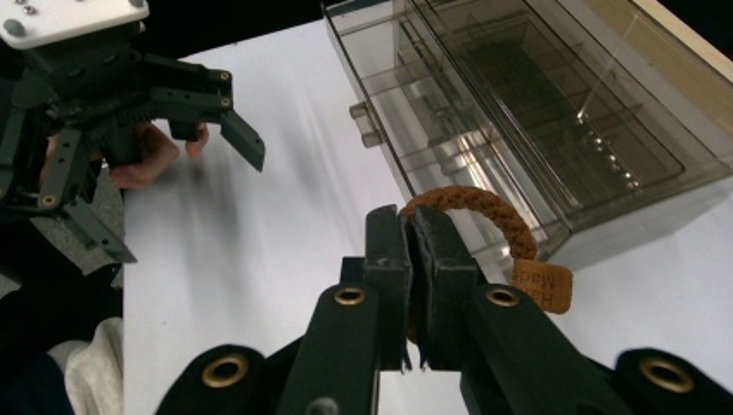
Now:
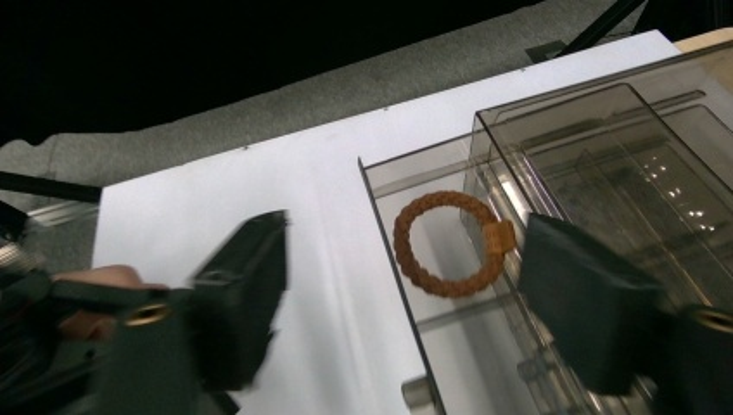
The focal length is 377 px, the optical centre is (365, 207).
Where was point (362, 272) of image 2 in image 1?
[329, 116]
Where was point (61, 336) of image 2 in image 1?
[148, 93]
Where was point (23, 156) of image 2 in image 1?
out of view
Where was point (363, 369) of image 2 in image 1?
[333, 169]
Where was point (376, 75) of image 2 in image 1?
hidden
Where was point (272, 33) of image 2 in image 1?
out of view
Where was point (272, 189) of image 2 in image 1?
[259, 71]
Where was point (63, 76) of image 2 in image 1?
hidden
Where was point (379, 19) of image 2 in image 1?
out of view
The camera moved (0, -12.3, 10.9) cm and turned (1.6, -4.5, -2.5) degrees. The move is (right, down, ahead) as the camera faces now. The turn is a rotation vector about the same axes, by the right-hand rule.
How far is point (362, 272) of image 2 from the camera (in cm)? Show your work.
In image 1: (329, 116)
Lens distortion: small
With the camera's turn undone = (329, 116) rotated by (-1.6, 4.5, 2.5) degrees = (363, 127)
Shift in y = 127 - 272 = -145 px
Pixels from centre = 127 - 207 = -80 px
Depth = (focal length * move down - pixels from centre * move ahead) / shift = (377 * (-12.3) - (-80) * 10.9) / (-145) = (-4637.1 - (-872)) / (-145) = -3765.1 / (-145) = 26.0 cm
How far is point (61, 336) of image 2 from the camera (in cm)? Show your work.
In image 1: (148, 93)
Lens distortion: small
With the camera's turn undone = (148, 93) rotated by (-1.6, 4.5, 2.5) degrees = (192, 100)
Shift in y = 100 - 336 = -236 px
Pixels from centre = 100 - 207 = -107 px
Depth = (focal length * move down - pixels from centre * move ahead) / shift = (377 * (-12.3) - (-107) * 10.9) / (-236) = (-4637.1 - (-1166.3)) / (-236) = -3470.8 / (-236) = 14.7 cm
